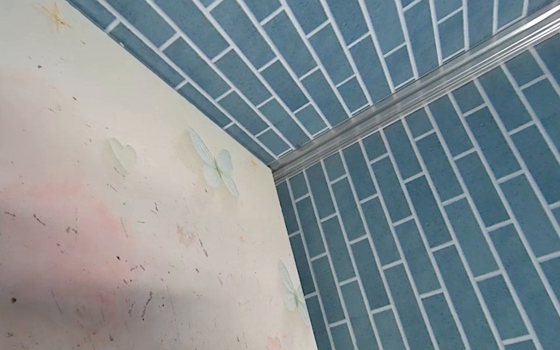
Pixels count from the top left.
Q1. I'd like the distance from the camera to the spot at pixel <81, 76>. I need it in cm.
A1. I'd say 35.7 cm.

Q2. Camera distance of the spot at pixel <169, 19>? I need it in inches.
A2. Depth: 18.9 in.

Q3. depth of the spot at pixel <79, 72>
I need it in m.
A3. Approximately 0.358 m.

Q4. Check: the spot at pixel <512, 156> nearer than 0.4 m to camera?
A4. No

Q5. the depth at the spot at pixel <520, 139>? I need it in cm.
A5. Around 63.5 cm.

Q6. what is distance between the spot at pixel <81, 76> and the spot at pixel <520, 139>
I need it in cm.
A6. About 63.3 cm.

